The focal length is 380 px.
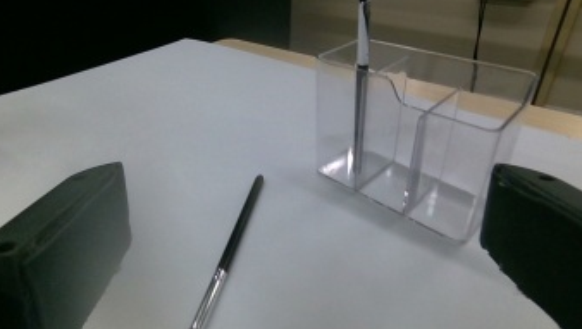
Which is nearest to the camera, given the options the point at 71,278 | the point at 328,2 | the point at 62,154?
the point at 71,278

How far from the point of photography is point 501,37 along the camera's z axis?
1.31 meters

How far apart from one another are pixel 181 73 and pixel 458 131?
420mm

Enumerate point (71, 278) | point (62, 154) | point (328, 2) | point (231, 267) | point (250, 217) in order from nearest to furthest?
point (71, 278) → point (231, 267) → point (250, 217) → point (62, 154) → point (328, 2)

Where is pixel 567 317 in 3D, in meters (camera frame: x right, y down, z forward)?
(0.050, 0.028, 0.071)

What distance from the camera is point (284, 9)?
1.39 m

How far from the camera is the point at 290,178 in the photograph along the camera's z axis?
0.31 metres

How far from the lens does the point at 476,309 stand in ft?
0.69

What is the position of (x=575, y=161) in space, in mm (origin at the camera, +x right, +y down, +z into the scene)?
(237, -3, 322)

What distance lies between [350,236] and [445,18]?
4.529 ft

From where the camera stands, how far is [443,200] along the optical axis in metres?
0.24

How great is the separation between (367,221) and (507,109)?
4.56 inches

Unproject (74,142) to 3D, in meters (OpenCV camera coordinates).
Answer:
(-0.223, -0.023, 0.373)

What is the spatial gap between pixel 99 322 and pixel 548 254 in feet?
0.71

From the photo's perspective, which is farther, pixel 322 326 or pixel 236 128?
pixel 236 128

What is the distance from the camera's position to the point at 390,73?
0.863 ft

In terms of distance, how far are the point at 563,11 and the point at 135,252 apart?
1440 mm

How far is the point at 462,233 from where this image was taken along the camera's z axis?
0.24 meters

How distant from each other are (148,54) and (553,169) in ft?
1.87

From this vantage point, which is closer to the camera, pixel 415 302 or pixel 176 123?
pixel 415 302

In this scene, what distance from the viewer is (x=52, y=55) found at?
782 millimetres

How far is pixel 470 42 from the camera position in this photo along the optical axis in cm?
137.6

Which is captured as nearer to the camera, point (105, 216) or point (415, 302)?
point (105, 216)
